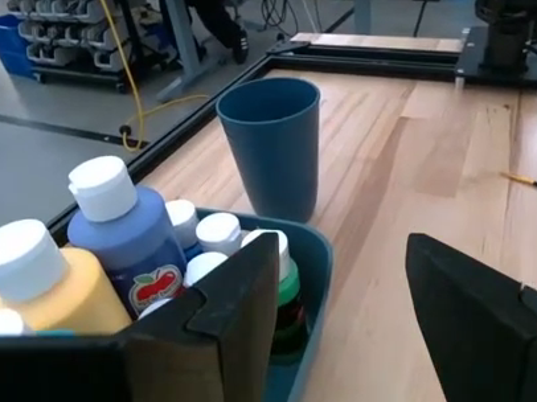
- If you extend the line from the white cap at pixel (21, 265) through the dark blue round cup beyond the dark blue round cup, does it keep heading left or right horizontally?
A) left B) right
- B
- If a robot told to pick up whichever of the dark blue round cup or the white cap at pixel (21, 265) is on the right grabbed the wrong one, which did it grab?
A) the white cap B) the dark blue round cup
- A
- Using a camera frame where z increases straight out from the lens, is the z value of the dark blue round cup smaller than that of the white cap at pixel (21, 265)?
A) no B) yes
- A
